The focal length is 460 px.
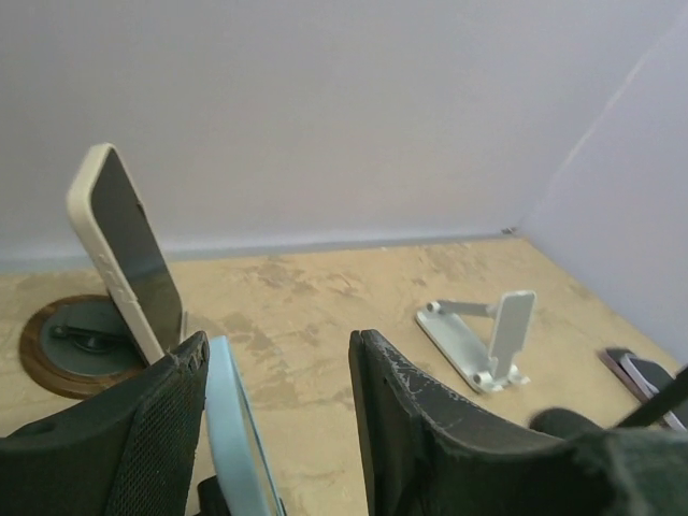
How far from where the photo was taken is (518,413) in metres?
0.471

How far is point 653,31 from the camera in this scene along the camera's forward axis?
0.750 metres

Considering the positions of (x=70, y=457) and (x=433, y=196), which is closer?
(x=70, y=457)

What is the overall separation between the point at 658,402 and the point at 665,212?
518 millimetres

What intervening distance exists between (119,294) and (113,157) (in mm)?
81

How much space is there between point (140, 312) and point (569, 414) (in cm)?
42.8

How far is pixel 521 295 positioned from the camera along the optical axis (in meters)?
0.460

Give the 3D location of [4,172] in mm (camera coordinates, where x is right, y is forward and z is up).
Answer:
(-246, 316, 62)

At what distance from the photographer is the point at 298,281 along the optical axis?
0.489 metres

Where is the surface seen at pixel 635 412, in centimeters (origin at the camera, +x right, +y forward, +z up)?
(25.3, 41.4, -13.4)

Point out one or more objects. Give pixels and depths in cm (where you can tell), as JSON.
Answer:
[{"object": "cream phone", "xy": [122, 246], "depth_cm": 25.3}, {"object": "silver folding stand", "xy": [485, 344]}, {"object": "light-blue phone", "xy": [230, 421], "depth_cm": 14.8}, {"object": "round dark stand", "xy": [53, 352], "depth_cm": 29.0}]

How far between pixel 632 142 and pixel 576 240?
0.623ft

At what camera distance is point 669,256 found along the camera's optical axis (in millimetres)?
796

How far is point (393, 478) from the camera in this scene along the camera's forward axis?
0.337 feet

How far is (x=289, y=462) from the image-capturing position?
1.035 feet

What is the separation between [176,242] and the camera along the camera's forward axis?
0.455 m

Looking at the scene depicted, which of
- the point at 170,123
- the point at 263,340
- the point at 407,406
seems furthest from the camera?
the point at 263,340

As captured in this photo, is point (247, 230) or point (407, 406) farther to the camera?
point (247, 230)
